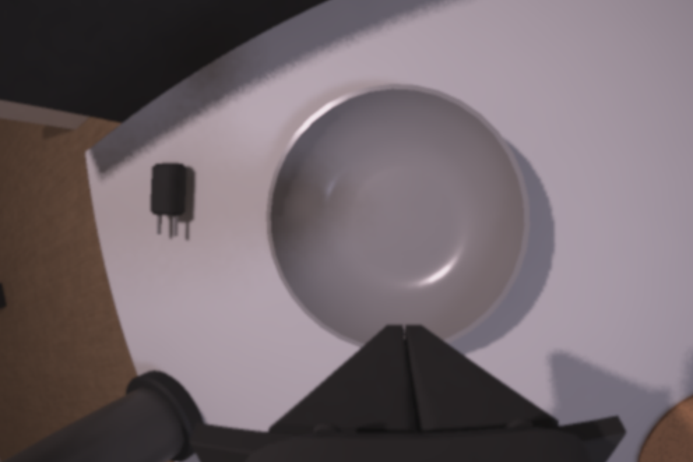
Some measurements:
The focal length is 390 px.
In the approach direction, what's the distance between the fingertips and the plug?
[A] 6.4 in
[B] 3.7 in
[A] 6.4 in
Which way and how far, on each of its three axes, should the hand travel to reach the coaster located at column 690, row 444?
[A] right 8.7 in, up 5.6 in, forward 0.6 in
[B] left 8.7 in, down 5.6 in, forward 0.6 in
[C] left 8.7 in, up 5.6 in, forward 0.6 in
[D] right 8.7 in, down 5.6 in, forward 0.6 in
[D] right 8.7 in, down 5.6 in, forward 0.6 in
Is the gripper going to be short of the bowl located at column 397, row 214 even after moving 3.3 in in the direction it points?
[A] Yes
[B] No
[A] Yes
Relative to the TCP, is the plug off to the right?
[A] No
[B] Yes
[A] No
